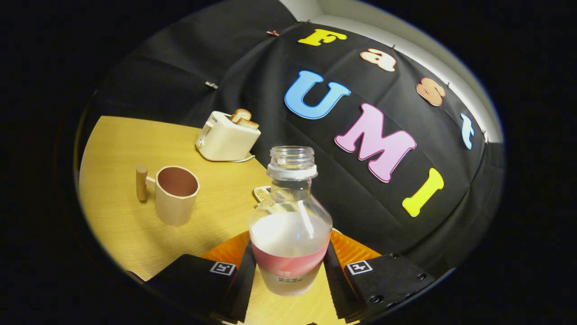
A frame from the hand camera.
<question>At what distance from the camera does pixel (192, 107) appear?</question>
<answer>approximately 83.3 cm</answer>
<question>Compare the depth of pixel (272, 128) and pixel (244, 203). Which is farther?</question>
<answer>pixel (272, 128)</answer>
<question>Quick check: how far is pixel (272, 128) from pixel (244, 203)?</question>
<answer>approximately 51.7 cm</answer>
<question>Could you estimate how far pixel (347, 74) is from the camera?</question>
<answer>approximately 59.8 cm</answer>
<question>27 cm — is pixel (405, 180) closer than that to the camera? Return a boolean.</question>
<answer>false</answer>
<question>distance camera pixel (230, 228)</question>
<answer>approximately 27.3 cm</answer>
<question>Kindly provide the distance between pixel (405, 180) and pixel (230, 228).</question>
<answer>approximately 73.0 cm</answer>
